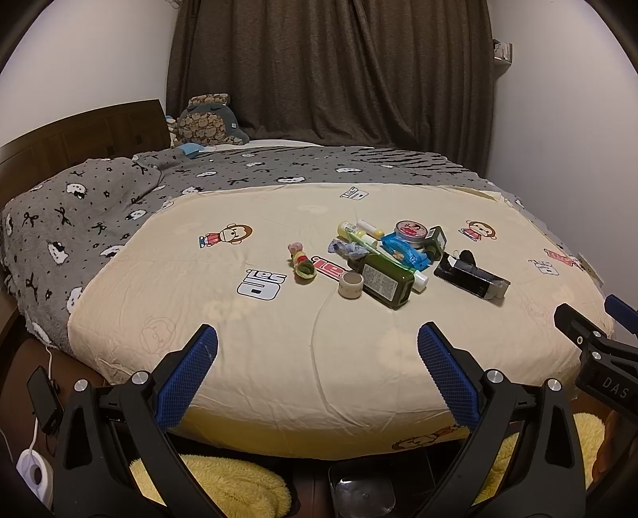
Would an on-camera flash light the plush toy at x=206, y=122 less strongly than the dark green bottle at x=384, y=281?
yes
Which side edge of the frame is the plush toy at x=206, y=122 farthest from: right or left?
right
After a 180-degree roll of the camera about its lens axis, is the tape roll pictured to the left or right of the plush toy at x=206, y=122?
left
Someone ordered these by distance from the lens, farthest first: the plush toy at x=206, y=122, then the tape roll. Is that correct or wrong?
correct
